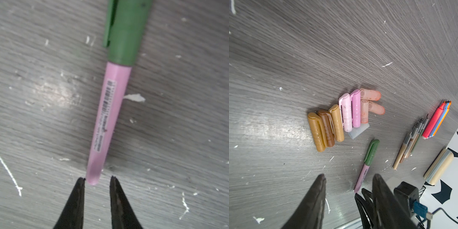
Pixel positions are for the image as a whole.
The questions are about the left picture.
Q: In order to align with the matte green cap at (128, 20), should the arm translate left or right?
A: right
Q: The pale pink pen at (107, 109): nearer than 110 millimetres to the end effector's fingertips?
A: yep
